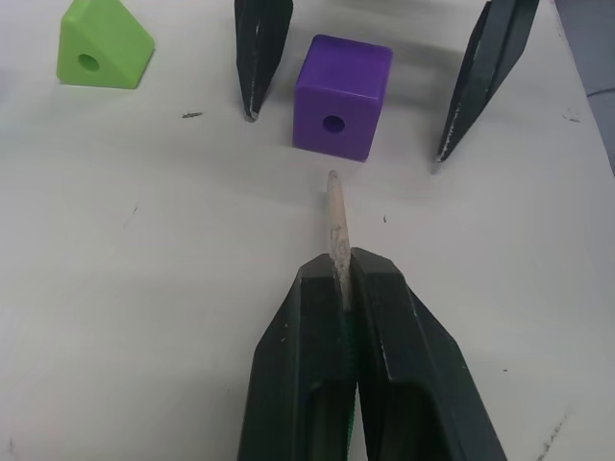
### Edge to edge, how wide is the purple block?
Roughly 2.7cm

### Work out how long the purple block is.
Roughly 3.8cm

